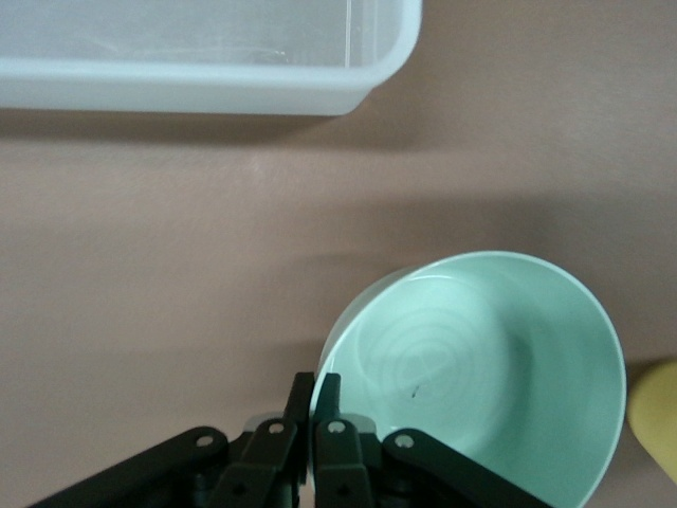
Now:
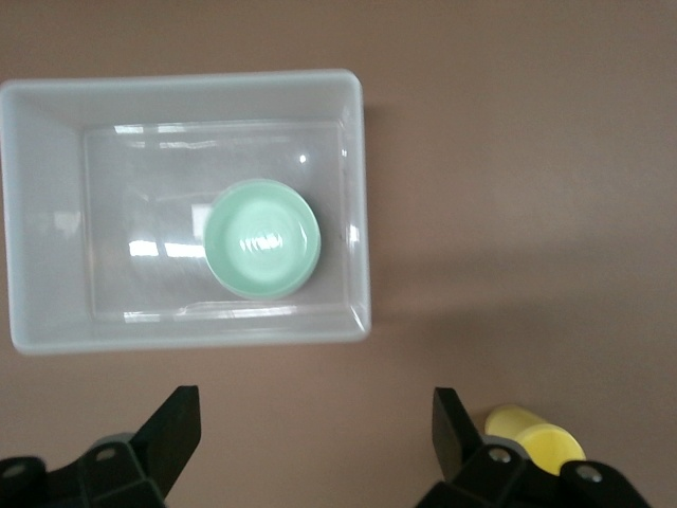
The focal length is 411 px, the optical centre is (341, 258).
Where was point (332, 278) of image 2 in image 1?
[319, 27]
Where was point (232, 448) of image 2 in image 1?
[91, 391]
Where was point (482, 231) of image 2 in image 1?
out of view
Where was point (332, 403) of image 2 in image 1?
[303, 318]
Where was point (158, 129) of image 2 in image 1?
out of view
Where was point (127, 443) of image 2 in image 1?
on the gripper
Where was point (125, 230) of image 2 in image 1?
out of view
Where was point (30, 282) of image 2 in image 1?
out of view
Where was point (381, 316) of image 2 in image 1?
[427, 131]
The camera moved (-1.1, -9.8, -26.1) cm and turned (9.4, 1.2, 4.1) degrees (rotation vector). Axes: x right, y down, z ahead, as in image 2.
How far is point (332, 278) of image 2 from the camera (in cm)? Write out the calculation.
In image 1: (319, 27)
Lens distortion: small
Corrected for the turn = (319, 27) rotated by (-9.4, -1.2, -4.1) degrees = (299, 111)
Shift in y = 111 - 278 = -167 px
Pixels from centre = 111 - 258 = -147 px
Depth = (focal length · move down - pixels from centre · move ahead) / shift = (411 · (-9.8) - (-147) · (-26.1)) / (-167) = (-4027.8 - 3836.7) / (-167) = -7864.5 / (-167) = 47.1 cm
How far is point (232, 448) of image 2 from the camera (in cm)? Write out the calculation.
In image 1: (91, 391)
Lens distortion: small
Corrected for the turn = (91, 391) rotated by (-9.4, -1.2, -4.1) degrees = (73, 493)
Shift in x = 73 - 232 = -159 px
Pixels from centre = 73 - 341 = -268 px
Depth = (focal length · move right - pixels from centre · move ahead) / shift = (411 · (-1.1) - (-268) · (-26.1)) / (-159) = (-452.1 - 6994.8) / (-159) = -7446.9 / (-159) = 46.8 cm
